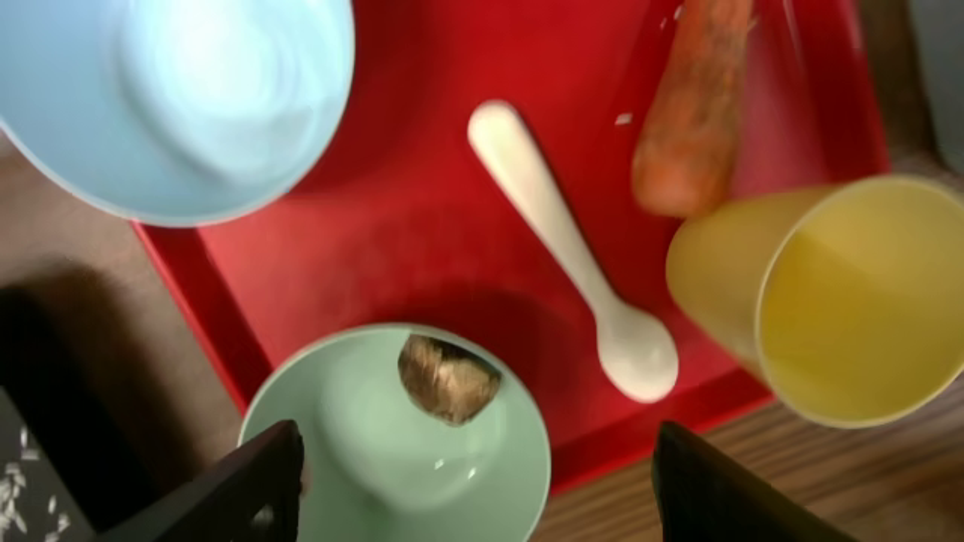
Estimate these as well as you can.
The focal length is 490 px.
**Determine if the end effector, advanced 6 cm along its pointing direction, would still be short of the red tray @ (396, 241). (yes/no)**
Yes

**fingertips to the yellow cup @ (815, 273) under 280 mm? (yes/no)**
Yes

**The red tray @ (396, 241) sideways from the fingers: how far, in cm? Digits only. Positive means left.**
3.7

